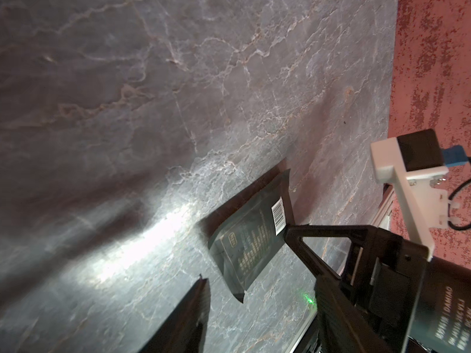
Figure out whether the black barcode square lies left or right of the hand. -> Right
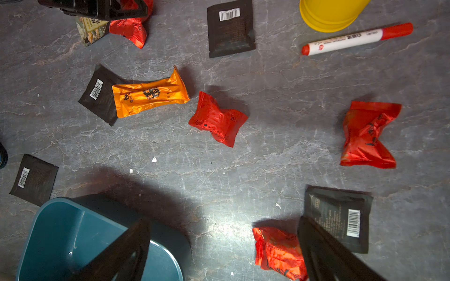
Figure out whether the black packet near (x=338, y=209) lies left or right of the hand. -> Right
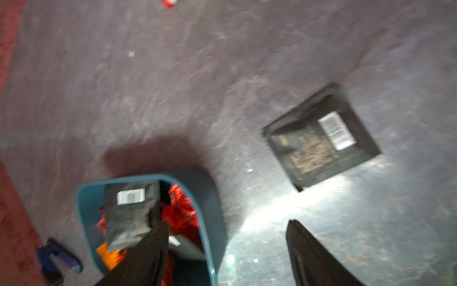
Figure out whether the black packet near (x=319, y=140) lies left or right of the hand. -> Right
